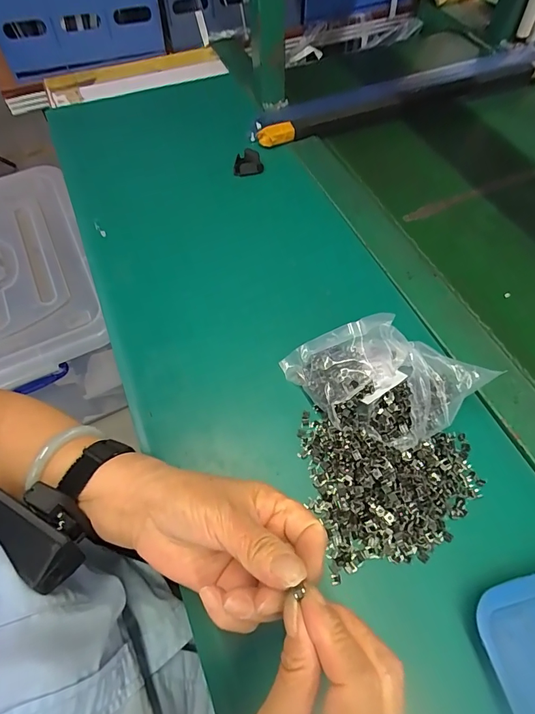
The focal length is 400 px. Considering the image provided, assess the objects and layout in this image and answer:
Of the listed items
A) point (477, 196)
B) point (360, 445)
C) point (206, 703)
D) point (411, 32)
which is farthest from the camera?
point (411, 32)

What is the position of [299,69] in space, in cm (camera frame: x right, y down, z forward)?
(6.0, -54.2, 74.9)

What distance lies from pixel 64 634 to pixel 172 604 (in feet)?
0.601

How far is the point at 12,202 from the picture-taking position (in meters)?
1.001

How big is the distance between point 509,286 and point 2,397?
50.7cm

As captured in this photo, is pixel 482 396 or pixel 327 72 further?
pixel 327 72

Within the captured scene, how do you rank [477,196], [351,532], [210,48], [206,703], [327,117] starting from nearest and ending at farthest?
[351,532], [206,703], [477,196], [327,117], [210,48]

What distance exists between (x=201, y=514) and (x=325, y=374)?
0.562ft

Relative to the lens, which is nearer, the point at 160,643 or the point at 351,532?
the point at 351,532

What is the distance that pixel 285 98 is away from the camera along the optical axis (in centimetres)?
61.3

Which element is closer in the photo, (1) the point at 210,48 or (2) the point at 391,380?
(2) the point at 391,380

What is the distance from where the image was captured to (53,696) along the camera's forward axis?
0.202 m

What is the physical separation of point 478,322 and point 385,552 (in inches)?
10.08

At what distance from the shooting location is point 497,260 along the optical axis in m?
0.459

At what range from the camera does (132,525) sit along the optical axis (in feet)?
0.807

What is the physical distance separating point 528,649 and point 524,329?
0.961ft

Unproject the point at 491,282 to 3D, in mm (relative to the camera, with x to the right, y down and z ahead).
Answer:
(252, -83, 447)

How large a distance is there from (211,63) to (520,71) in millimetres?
498

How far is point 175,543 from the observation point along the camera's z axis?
23.8 centimetres

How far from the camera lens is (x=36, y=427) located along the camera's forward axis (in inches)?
11.60

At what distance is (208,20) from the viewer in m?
0.700

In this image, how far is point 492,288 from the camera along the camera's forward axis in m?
0.446

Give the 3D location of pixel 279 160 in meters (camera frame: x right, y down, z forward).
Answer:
(0.017, -0.272, 0.549)
